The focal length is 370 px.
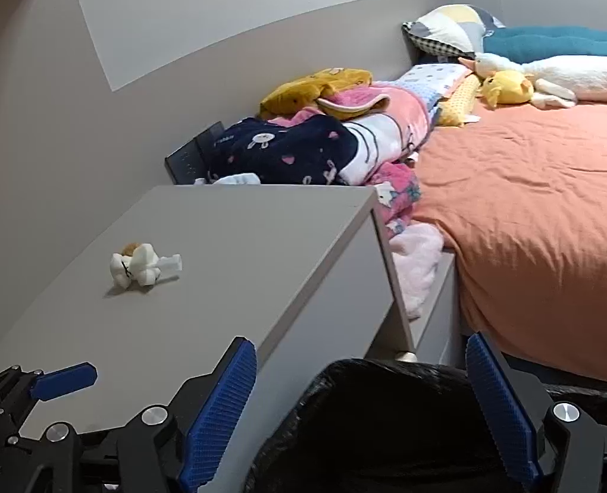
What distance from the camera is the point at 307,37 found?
99.4 centimetres

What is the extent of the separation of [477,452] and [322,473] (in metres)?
0.177

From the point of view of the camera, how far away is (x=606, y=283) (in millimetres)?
547

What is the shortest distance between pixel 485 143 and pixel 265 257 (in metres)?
0.895

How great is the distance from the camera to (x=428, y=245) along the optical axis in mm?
701

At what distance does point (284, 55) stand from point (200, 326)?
0.863 meters

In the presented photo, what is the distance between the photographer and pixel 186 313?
347 millimetres

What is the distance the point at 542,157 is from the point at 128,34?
3.469 feet

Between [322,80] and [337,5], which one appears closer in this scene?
[322,80]

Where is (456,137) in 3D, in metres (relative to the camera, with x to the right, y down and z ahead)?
(0.480, -0.354, 1.059)

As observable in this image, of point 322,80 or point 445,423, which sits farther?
point 322,80

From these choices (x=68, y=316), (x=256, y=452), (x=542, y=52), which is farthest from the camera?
(x=542, y=52)

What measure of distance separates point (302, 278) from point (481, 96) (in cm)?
133.7

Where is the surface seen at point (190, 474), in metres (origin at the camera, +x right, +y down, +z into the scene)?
(-0.027, 0.050, 0.067)

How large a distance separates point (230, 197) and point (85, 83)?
38.0 cm

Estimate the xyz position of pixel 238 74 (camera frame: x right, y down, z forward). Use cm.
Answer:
(-17.3, -42.1, 82.4)

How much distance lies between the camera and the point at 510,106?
44.17 inches

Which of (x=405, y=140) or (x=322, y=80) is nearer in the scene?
(x=322, y=80)

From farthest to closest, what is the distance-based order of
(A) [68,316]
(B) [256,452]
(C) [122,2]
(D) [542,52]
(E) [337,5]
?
1. (D) [542,52]
2. (E) [337,5]
3. (C) [122,2]
4. (A) [68,316]
5. (B) [256,452]

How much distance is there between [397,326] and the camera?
53.4 centimetres

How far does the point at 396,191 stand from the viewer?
2.428 feet

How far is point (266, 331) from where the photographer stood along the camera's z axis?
293mm

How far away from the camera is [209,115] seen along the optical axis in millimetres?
783
